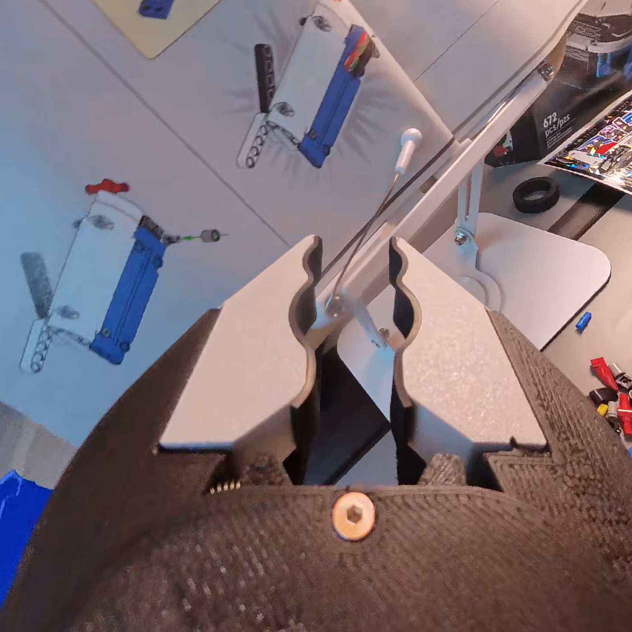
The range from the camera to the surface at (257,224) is 0.16 m.
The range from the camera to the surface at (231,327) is 0.09 m.
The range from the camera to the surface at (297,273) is 0.11 m.
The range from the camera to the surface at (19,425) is 2.60 m.
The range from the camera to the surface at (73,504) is 0.06 m.
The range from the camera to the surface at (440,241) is 0.38 m.
